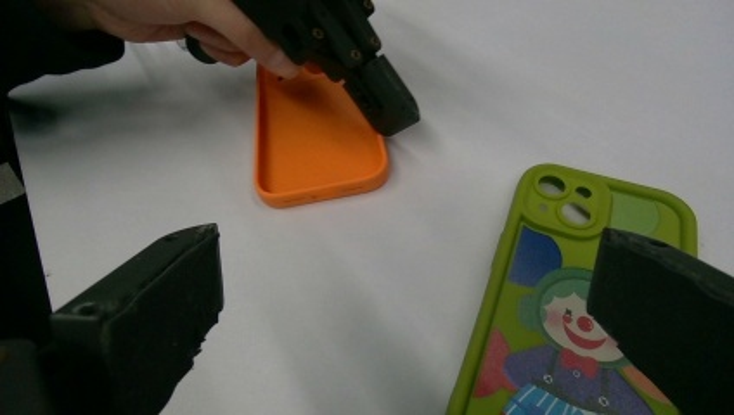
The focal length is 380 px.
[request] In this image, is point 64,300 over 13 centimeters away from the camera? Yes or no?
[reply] yes
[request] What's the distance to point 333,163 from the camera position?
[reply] 22.1 centimeters
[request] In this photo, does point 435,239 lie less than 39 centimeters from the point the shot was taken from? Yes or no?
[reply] yes
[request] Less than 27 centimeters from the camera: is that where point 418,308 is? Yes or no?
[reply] yes
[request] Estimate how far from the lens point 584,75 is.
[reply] 24.5 centimeters
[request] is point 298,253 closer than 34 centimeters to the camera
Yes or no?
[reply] yes
